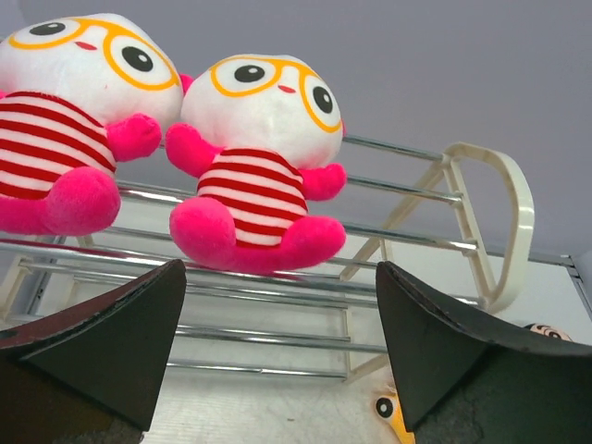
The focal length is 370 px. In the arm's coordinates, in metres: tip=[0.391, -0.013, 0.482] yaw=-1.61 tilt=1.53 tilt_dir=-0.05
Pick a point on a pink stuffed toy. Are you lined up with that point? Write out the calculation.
Pink stuffed toy: at (262, 133)
Where the gripper would land, going straight down: (203, 427)
Gap right in the image ≈ -0.011 m, ignoring height (the point only appears right of the landing spot because of the viewpoint)
Gap up in the image ≈ 0.122 m
Image right, in the arm's axes = (cos(yaw), sin(yaw)) = (cos(-1.61), sin(-1.61)) = (-0.039, -0.999)
Image up, in the arm's axes = (-sin(yaw), cos(yaw)) = (0.999, -0.039)
Move = gap right × image right + gap up × image up = -0.011 × (-0.039, -0.999) + 0.122 × (0.999, -0.039) = (0.122, 0.006) m
New position = tip + move = (0.391, -0.013) + (0.122, 0.006) = (0.513, -0.007) m
Length of the move = √(0.122² + 0.006²) = 0.122 m
Lined up (within 0.02 m)? 0.122 ≥ 0.02, so no
